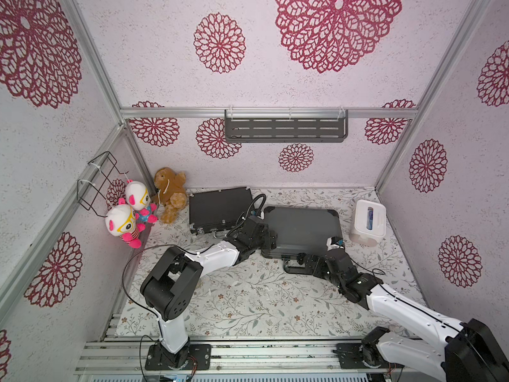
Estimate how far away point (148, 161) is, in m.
1.151
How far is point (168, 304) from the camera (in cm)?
47.7
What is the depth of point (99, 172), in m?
0.800
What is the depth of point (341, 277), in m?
0.647
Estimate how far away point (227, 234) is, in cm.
76.1
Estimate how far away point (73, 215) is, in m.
0.690
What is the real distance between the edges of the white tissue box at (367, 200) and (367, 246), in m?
0.212
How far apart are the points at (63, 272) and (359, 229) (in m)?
1.039
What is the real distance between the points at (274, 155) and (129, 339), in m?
0.938
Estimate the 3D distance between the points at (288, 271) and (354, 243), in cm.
32.9
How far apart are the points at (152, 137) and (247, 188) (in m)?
0.480
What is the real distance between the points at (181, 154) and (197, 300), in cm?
66.0
